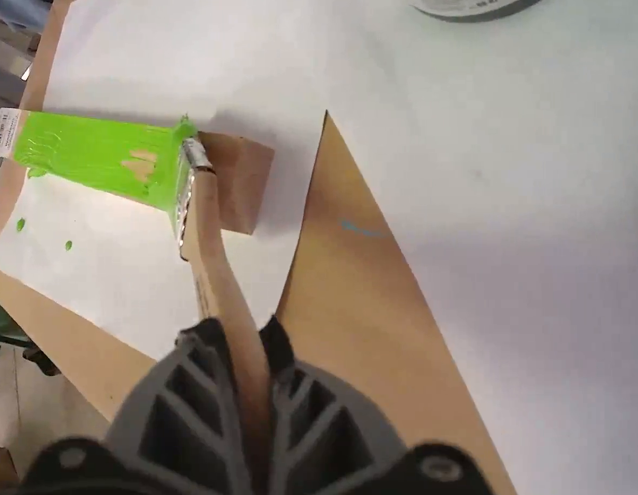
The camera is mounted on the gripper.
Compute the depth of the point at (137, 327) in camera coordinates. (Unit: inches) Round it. around 10 inches
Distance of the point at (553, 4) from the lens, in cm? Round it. around 16 centimeters
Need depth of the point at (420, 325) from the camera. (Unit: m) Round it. around 0.17 meters
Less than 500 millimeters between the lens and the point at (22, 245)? yes
